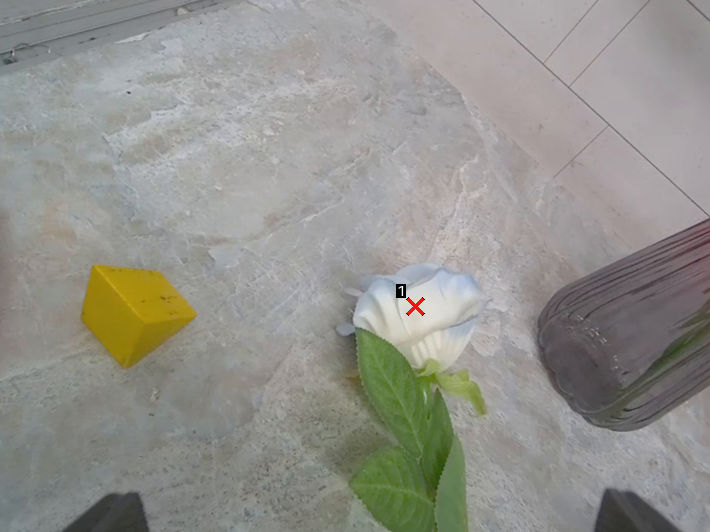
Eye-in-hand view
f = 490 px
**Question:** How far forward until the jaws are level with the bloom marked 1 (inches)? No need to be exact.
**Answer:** 5 in

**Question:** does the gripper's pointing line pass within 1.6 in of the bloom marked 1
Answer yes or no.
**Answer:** no

